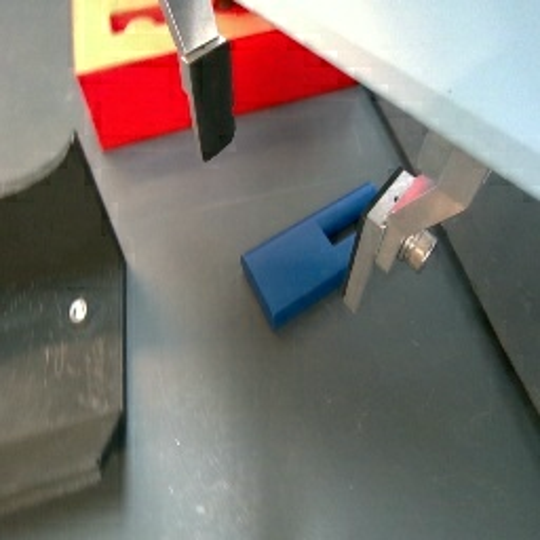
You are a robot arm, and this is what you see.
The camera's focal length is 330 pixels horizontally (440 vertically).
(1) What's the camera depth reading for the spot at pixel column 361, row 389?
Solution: 0.18 m.
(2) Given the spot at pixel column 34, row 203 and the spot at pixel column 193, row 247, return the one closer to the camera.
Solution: The spot at pixel column 34, row 203.
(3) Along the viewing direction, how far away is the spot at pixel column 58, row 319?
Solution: 0.18 m.
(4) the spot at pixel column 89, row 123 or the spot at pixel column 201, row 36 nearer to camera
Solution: The spot at pixel column 201, row 36.
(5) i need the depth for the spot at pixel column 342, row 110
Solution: 0.29 m.
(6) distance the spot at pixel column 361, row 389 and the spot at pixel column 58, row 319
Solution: 0.17 m.
